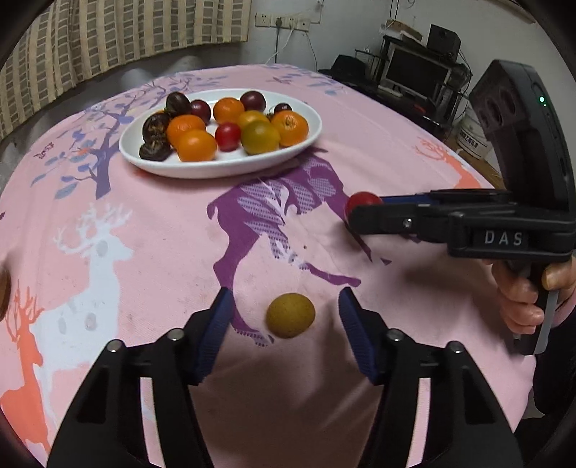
### How far into the scene is the small yellow-brown round fruit at (x=290, y=315), counting from the camera in centimeters? A rough figure will do. Leave out the unit.
11

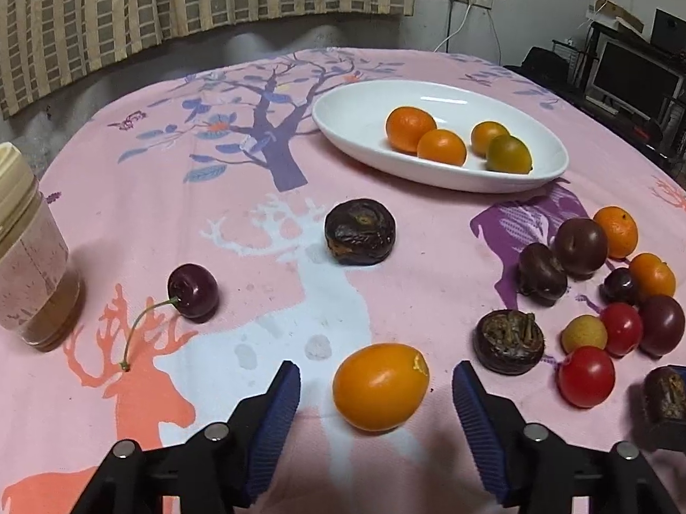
### How far into the scene is the lone cherry at (x=192, y=290), counting from the camera in centimeters? A rough figure will do. Leave out the unit.
15

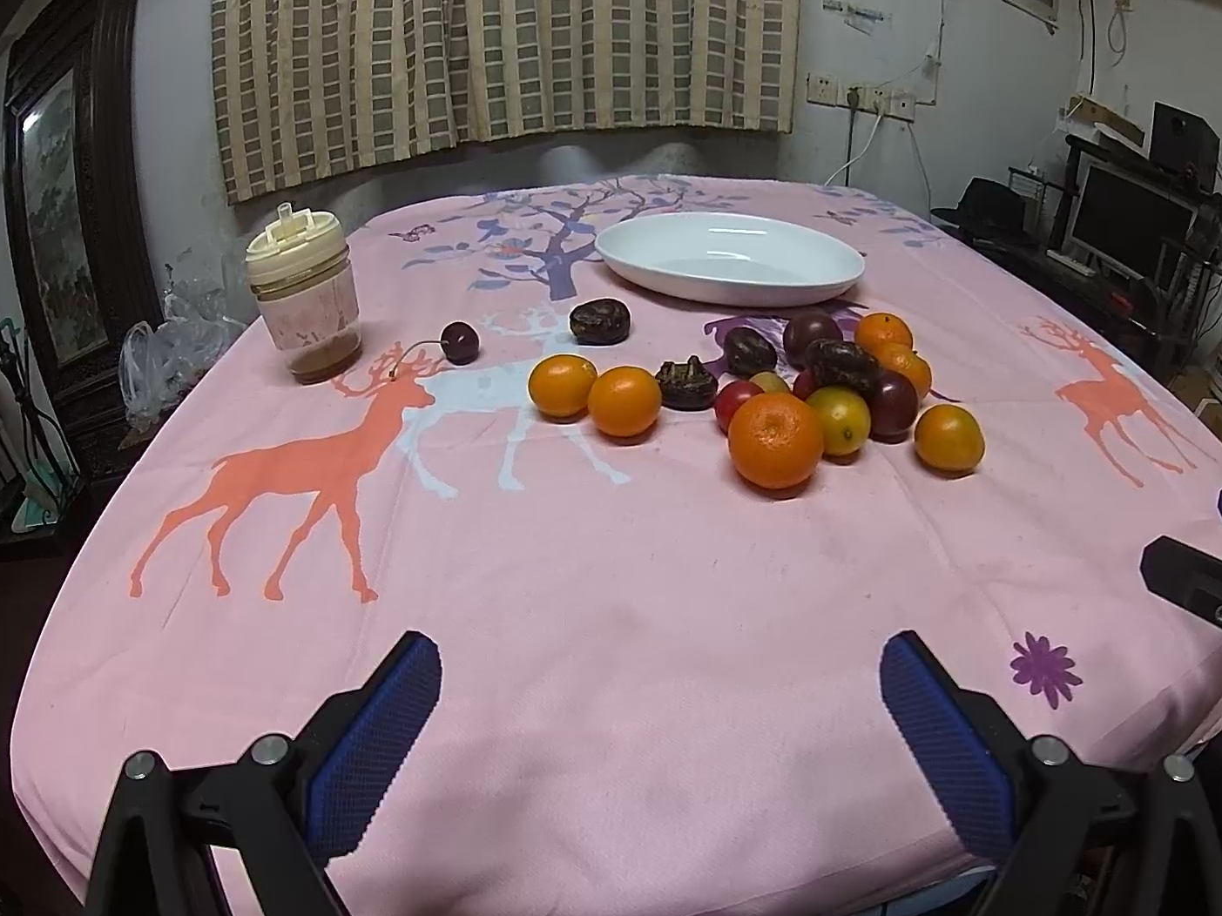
### How far into the scene is the lidded jar at (x=305, y=299), counting from the camera in centimeters? A rough figure will do. Leave out the unit.
30

